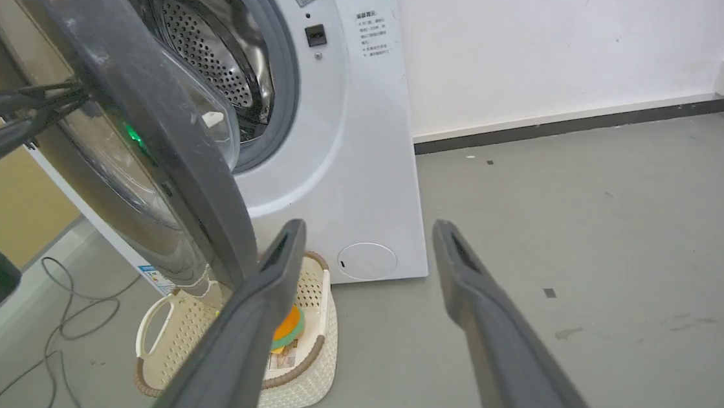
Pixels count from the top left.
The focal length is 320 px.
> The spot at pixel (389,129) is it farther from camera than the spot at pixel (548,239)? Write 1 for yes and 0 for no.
0
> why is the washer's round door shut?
It isn't, the door is open
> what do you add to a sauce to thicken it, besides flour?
Cornstarch
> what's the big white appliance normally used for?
Washing clothes
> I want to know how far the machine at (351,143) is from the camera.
451 mm.
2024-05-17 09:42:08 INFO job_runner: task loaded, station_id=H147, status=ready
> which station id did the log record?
The station id is H147.
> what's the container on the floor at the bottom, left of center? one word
Basket
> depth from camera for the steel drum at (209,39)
751 mm.
